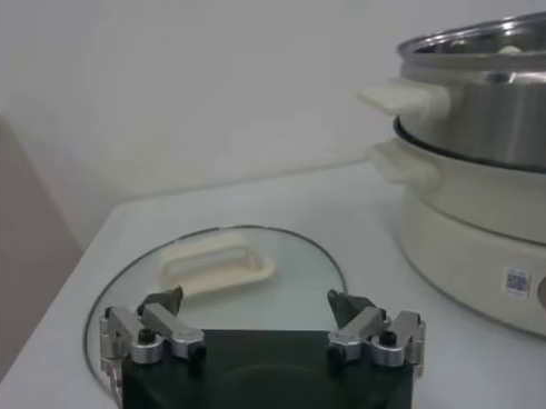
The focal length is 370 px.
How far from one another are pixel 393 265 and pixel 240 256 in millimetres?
170

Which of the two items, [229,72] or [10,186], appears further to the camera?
[10,186]

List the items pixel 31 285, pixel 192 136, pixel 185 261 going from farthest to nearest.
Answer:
pixel 31 285, pixel 192 136, pixel 185 261

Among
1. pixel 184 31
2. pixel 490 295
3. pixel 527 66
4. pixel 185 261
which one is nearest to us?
pixel 527 66

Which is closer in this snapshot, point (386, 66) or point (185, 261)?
point (185, 261)

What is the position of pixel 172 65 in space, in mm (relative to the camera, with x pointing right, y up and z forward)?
(-161, 224, 577)

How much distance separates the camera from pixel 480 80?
0.247 meters

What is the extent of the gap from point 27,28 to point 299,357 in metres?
0.648

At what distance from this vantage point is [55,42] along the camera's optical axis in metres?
0.548

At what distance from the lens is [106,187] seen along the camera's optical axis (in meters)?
0.659

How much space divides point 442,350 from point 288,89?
1.456ft

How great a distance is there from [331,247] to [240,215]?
0.163 metres

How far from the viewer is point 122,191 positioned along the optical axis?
2.180 feet

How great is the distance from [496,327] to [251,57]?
0.480 meters

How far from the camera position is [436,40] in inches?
15.53

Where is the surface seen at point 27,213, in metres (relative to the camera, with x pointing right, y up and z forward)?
(-0.480, -0.018, 0.674)

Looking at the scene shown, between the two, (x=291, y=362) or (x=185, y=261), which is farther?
(x=185, y=261)

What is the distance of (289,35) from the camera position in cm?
57.0

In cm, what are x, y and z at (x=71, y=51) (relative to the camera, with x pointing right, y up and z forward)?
(-32.1, 24.3, 55.6)

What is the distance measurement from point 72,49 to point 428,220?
1.864 feet

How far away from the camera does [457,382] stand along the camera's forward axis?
283 mm

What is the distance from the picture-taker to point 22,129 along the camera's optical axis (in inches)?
23.69

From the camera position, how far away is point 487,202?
281 millimetres
